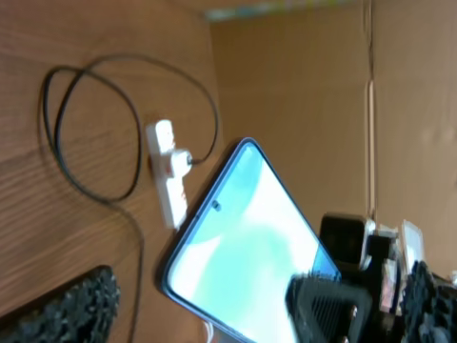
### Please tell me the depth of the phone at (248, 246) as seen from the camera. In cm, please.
14.7cm.

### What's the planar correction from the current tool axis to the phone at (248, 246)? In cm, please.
Left 0.8cm / down 2.4cm.

